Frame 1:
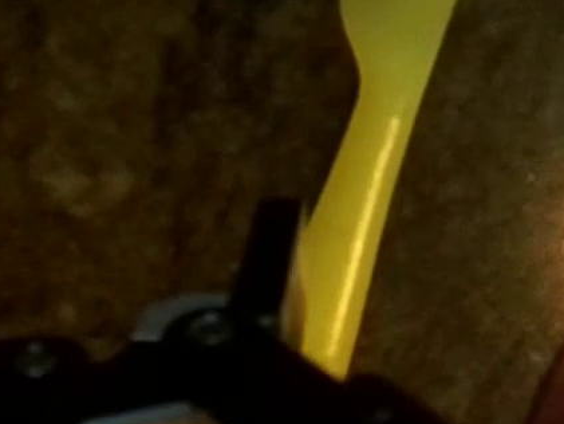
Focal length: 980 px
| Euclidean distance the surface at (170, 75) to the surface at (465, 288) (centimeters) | 8.0 |
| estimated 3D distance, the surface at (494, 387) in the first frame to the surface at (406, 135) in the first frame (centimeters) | 6.8 |
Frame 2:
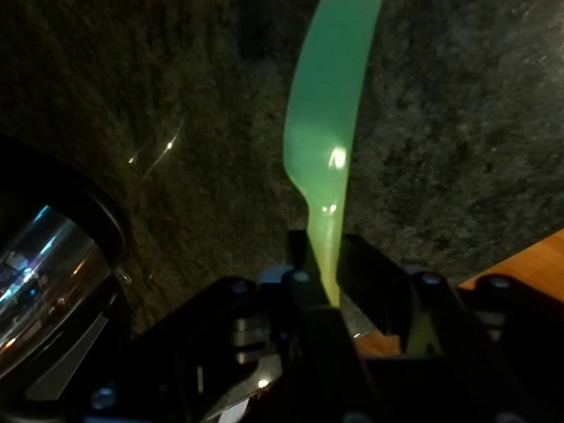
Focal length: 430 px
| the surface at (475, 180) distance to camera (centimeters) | 30.8 |
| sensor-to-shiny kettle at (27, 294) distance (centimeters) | 38.8 |
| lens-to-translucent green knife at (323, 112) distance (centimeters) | 14.4 |
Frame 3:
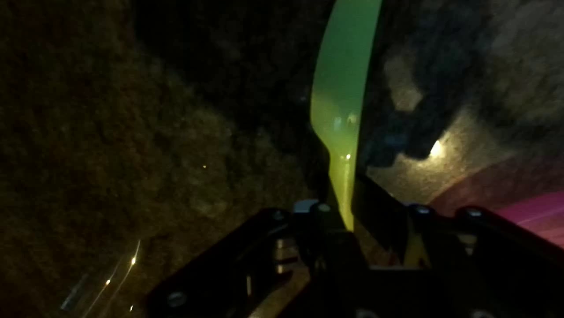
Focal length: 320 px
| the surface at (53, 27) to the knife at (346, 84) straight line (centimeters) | 13.3 |
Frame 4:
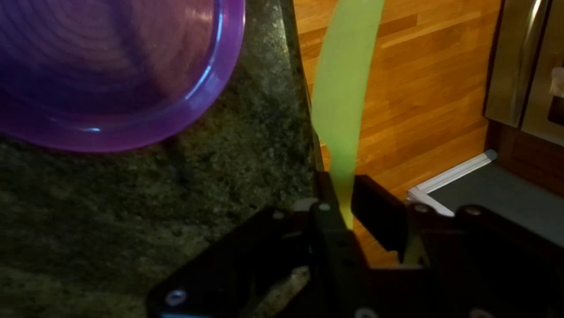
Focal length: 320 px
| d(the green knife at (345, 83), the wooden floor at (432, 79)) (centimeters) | 144.1 |
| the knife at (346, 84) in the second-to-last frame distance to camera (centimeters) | 14.0 |
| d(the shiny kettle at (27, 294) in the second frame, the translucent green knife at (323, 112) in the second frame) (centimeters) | 36.8 |
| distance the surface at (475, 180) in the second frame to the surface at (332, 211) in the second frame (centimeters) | 18.8 |
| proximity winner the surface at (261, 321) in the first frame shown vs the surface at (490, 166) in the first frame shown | surface at (261, 321) in the first frame shown |
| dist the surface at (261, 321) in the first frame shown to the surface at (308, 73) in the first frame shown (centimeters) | 8.8 |
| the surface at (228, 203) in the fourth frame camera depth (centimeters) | 30.7 |
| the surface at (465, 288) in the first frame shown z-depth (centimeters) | 21.9 |
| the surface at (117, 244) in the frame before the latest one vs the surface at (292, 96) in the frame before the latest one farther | surface at (117, 244) in the frame before the latest one |
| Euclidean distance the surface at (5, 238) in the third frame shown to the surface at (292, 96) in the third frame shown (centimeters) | 25.2 |
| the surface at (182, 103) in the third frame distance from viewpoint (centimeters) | 15.9 |
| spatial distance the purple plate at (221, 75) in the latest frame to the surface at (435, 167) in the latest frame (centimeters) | 166.0 |
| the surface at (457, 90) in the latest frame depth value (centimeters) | 150.0 |
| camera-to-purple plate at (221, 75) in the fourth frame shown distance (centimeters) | 24.5 |
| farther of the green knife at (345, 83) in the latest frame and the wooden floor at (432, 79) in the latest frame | wooden floor |
